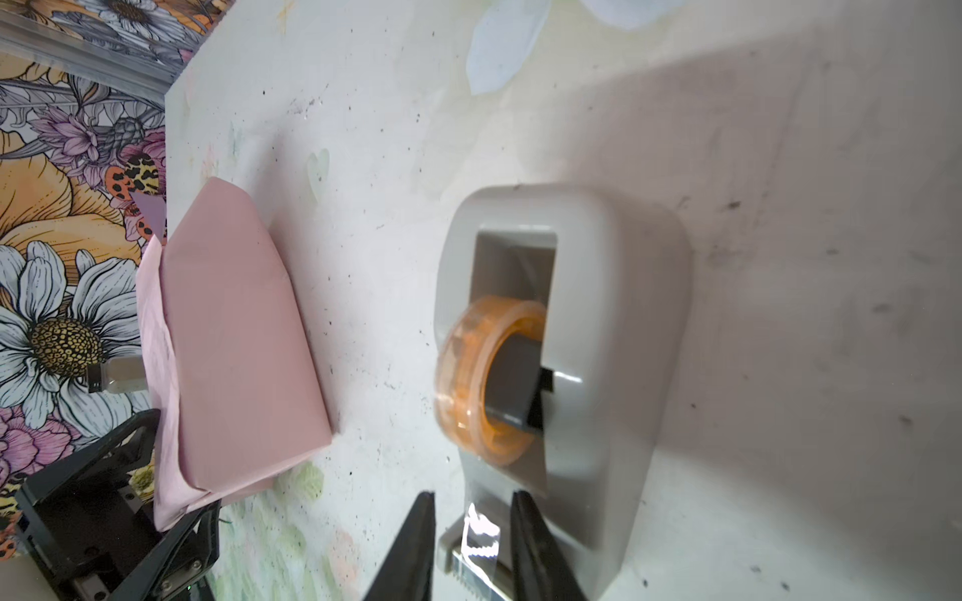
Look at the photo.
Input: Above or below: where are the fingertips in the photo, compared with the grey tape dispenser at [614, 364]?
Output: below
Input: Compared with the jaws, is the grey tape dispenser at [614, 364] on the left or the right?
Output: right
